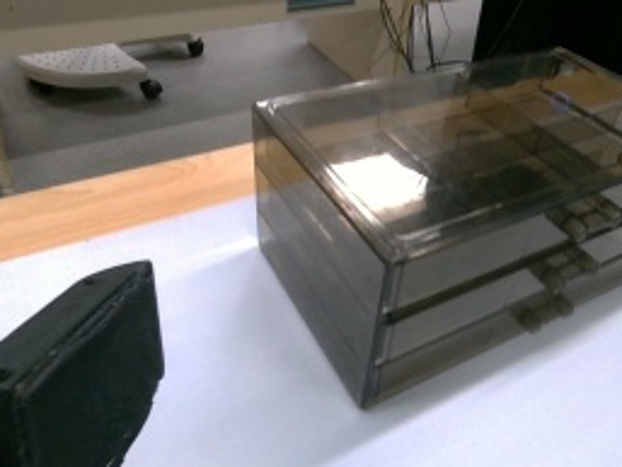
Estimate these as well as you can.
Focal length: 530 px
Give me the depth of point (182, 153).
Its depth is about 1468mm.
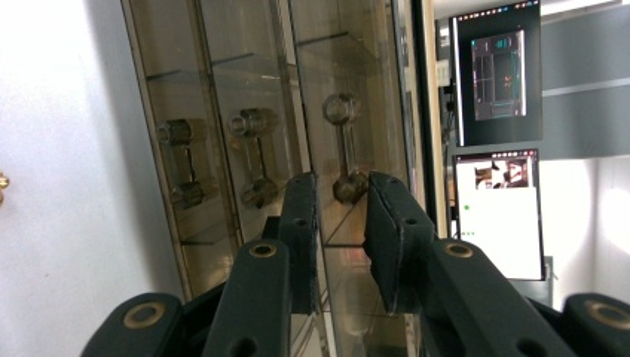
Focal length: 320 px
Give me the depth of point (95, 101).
Its depth is about 116mm.
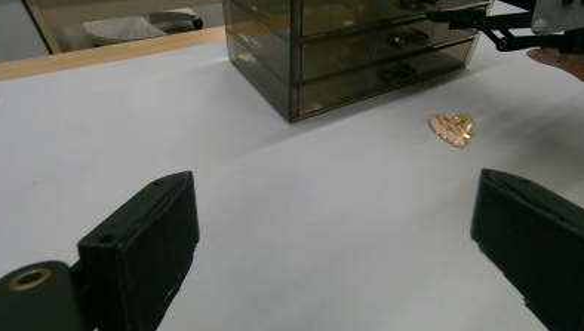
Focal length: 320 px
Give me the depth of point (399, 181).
Its depth is about 227mm.
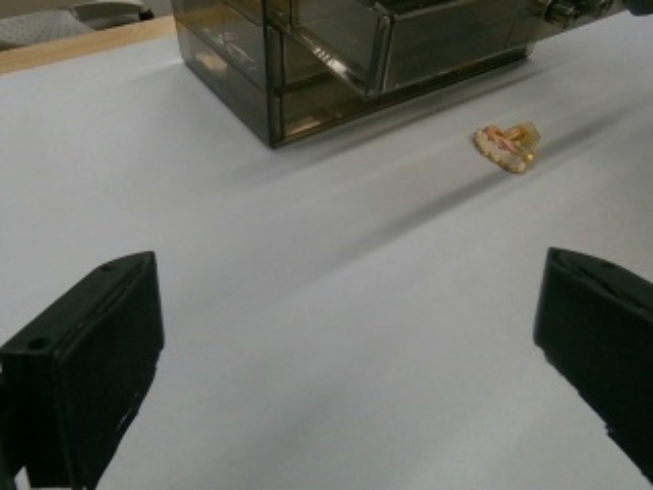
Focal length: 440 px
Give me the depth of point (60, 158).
Its depth is about 243mm.
